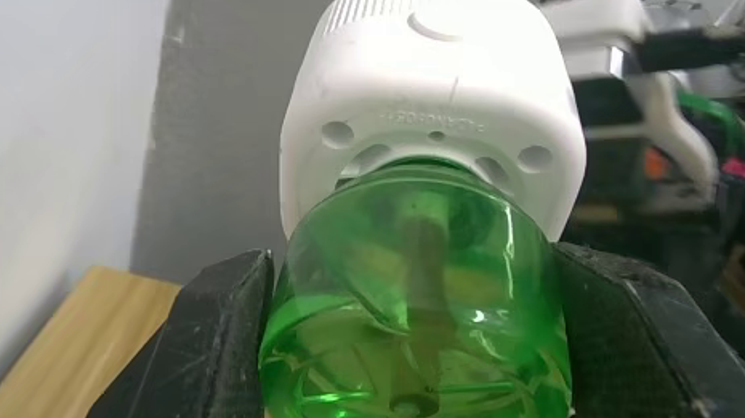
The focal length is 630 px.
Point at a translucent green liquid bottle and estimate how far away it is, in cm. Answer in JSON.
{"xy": [415, 341], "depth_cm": 8.0}
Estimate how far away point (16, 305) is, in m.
0.476
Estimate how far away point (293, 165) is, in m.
0.108
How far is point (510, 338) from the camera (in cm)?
7.8
